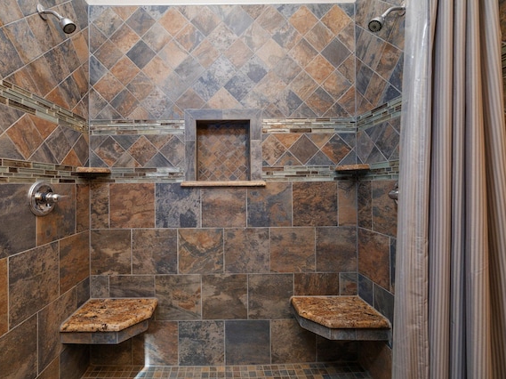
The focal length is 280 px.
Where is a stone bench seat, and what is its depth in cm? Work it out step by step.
Pixel: (341, 318)
Opposite edges: (293, 307), (390, 329)
Span in pixels = √((390 − 293)² + (329 − 307)²) = 99 px
Actual span ≈ 56.5 cm
Depth = focal length × actual span / span in pixels = 280 × 56.5 / 99 = 159.8 cm
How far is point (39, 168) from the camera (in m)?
1.448
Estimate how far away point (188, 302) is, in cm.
182.1
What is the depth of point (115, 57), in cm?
183.9
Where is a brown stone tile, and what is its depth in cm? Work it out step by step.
Pixel: (32, 281)
Opposite edges: (12, 326), (47, 245)
Span in pixels = √((47 − 12)² + (326 − 245)²) = 88 px
Actual span ≈ 43.7 cm
Depth = focal length × actual span / span in pixels = 280 × 43.7 / 88 = 139.0 cm
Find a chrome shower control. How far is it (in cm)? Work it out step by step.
Pixel: (42, 198)
Opposite edges: (40, 181), (44, 214)
Span in pixels = √((44 − 40)² + (214 − 181)²) = 33 px
Actual span ≈ 16.7 cm
Depth = focal length × actual span / span in pixels = 280 × 16.7 / 33 = 141.7 cm
